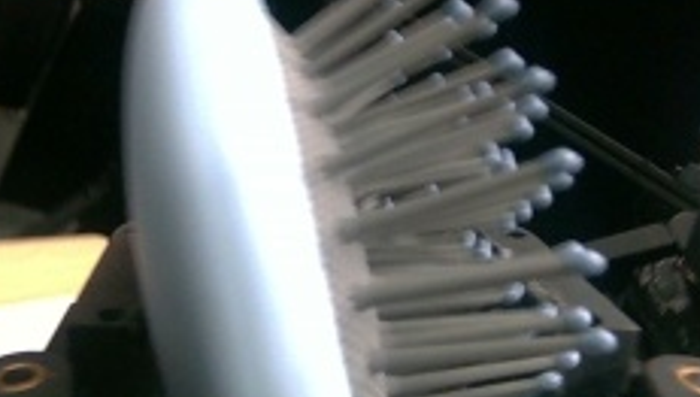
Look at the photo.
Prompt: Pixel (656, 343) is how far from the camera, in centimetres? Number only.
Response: 17

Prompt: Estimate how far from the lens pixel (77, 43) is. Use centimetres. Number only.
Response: 146

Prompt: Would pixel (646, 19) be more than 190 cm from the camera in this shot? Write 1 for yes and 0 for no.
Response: 0

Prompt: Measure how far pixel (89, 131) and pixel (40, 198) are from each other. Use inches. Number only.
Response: 9

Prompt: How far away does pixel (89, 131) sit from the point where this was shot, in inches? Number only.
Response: 61

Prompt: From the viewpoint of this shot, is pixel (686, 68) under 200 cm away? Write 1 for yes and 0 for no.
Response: 1

